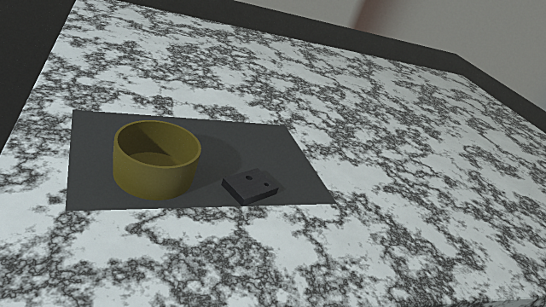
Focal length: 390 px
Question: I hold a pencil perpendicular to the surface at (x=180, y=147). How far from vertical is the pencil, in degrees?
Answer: 88°.

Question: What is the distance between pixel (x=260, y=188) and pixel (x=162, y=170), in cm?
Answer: 14 cm.

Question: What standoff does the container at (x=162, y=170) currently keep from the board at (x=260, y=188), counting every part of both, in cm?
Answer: 4 cm.

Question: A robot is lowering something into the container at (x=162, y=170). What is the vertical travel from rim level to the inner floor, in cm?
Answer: 5 cm.

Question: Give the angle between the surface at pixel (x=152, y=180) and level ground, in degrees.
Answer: 88°.

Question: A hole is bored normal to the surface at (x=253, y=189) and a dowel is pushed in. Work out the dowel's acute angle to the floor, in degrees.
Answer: 90°.

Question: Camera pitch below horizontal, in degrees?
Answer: 31°.

